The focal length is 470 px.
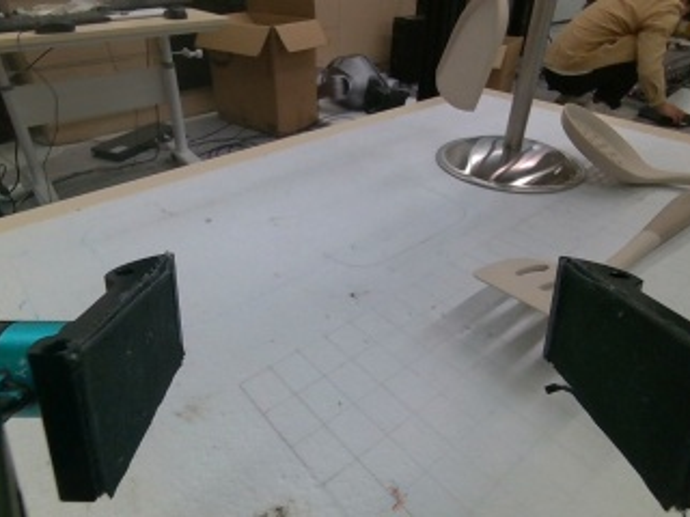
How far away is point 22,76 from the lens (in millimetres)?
1636

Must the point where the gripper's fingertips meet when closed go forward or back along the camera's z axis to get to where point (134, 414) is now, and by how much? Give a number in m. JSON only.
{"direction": "back", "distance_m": 0.039}

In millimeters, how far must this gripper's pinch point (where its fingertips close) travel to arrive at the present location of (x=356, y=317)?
182

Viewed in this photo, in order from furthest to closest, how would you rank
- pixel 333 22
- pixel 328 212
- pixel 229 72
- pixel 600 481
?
pixel 333 22
pixel 229 72
pixel 328 212
pixel 600 481

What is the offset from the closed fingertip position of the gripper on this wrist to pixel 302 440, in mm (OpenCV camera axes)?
(-23, 79, 107)

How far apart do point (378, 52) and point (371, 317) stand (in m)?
3.226

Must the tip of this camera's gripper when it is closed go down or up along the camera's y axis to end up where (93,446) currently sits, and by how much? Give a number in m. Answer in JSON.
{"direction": "down", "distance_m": 0.019}

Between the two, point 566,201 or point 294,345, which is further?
point 566,201

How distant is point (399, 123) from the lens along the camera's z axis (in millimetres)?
606

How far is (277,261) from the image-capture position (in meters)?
0.342

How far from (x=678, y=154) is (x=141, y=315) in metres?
0.619

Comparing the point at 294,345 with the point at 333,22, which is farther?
the point at 333,22

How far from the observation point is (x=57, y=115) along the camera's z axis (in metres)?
1.695

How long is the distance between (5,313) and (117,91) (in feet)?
5.886

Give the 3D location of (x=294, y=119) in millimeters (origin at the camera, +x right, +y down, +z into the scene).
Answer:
(-261, -707, 2364)

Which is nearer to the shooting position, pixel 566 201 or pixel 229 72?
pixel 566 201

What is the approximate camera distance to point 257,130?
242.1cm

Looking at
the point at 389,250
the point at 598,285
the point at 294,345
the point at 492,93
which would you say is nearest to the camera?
the point at 598,285

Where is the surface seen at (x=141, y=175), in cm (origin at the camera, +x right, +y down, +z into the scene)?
(-88.7, -36.1, 197.9)

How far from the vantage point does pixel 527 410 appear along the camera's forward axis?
0.239m

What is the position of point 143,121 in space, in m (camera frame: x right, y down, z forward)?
(-1.005, -0.682, 2.264)

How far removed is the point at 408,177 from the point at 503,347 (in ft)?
0.773

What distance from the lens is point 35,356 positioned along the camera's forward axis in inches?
2.35

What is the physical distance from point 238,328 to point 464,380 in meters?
0.134

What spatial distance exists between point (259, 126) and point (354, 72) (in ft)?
1.973

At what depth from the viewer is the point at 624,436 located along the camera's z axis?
2.87 inches

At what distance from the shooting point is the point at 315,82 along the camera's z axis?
2361mm
